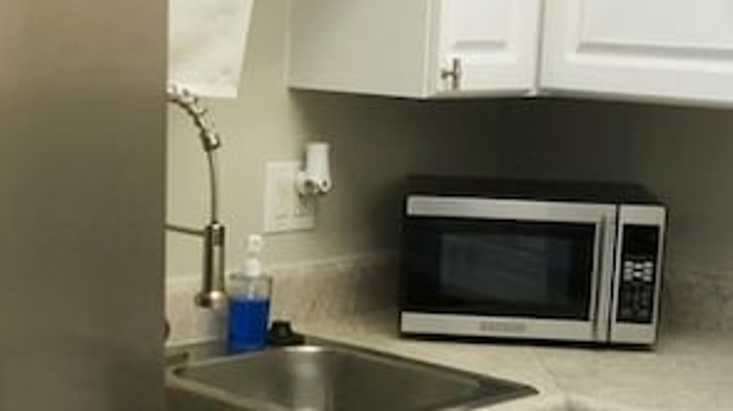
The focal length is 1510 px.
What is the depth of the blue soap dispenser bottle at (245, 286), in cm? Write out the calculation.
Edge pixels: (250, 236), (249, 352)
Physical size ≈ 20.1 cm
Size in the image = √((250 − 249)² + (352 − 236)²) = 116 px
Distance from the camera = focal length × physical size ÷ size in the image = 1510 × 20.1 ÷ 116 = 261.6 cm
